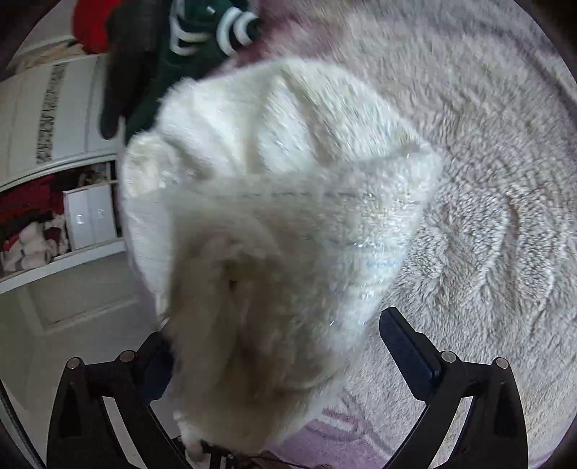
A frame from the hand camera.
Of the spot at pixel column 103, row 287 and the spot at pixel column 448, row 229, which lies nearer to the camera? the spot at pixel column 448, row 229
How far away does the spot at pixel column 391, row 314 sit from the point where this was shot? approx. 8.9cm
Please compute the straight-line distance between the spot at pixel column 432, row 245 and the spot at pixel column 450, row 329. approx. 5.5cm
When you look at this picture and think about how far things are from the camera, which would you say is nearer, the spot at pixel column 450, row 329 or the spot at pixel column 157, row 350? the spot at pixel column 157, row 350
